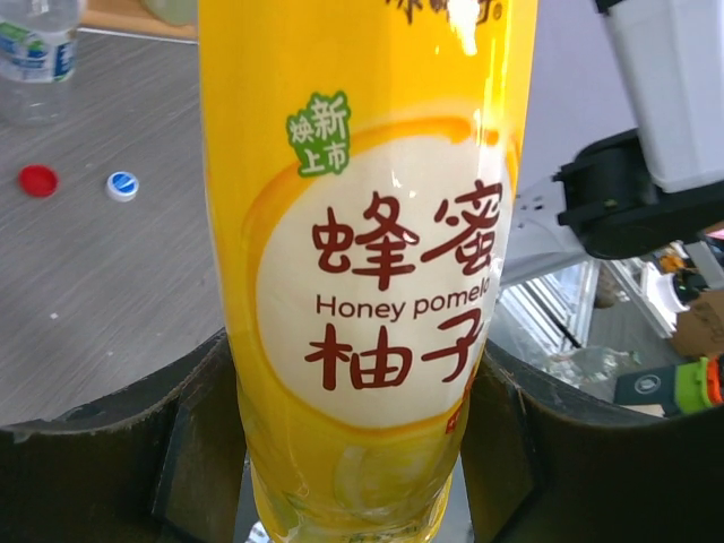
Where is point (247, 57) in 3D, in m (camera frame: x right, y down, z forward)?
(-0.017, -0.031, 0.064)

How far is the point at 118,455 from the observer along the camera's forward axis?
60mm

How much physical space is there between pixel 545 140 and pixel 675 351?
3.57m

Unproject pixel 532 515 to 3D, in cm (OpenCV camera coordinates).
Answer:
(2.9, 4.2, 7.7)

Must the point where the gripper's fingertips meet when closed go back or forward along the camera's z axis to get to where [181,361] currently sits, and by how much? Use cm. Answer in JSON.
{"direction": "back", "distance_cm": 4.5}

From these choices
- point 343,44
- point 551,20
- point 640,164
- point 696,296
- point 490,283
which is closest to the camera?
point 343,44

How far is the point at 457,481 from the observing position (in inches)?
26.03

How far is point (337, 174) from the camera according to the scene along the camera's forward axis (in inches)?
2.67

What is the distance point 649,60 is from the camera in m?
0.25

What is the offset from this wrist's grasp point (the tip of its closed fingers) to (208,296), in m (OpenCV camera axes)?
(-0.179, 0.009, 0.375)

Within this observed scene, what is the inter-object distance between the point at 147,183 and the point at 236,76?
52.0 cm

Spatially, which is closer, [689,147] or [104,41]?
[689,147]

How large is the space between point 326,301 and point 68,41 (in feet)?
1.47

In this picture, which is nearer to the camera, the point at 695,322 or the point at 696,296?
the point at 696,296

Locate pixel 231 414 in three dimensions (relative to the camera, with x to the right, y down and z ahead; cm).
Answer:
(-3.4, 3.6, 11.3)

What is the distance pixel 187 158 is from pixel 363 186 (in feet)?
1.84

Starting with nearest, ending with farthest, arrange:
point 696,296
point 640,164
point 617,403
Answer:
1. point 640,164
2. point 696,296
3. point 617,403

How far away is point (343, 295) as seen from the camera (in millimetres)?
76

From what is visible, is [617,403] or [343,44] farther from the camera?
[617,403]

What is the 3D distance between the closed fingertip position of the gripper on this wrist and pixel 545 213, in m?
0.32

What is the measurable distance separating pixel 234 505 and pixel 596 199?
0.36m

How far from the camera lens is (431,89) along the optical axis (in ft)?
0.21

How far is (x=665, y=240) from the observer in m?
0.36

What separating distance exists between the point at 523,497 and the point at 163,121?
1.984ft

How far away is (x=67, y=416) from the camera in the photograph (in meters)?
0.07

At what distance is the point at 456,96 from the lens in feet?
0.21

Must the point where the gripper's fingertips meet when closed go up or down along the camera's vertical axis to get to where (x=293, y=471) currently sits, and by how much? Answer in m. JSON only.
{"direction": "down", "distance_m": 0.026}
